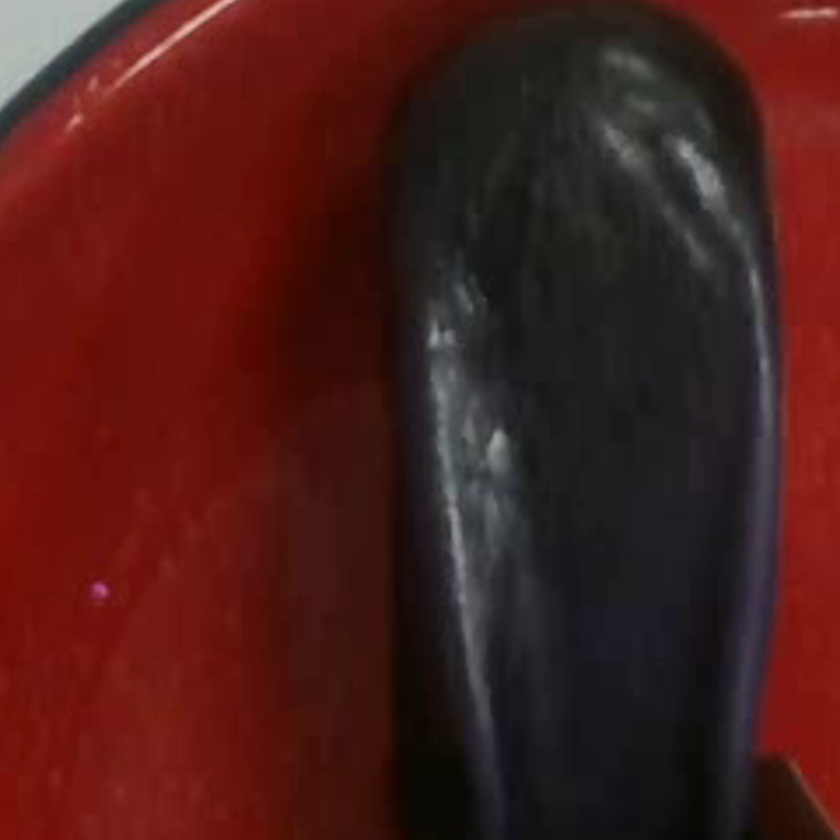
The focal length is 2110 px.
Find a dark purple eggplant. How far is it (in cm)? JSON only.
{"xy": [586, 274], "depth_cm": 19.4}
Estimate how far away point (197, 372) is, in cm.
23.6
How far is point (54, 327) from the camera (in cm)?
22.5
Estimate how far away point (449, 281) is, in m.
0.197
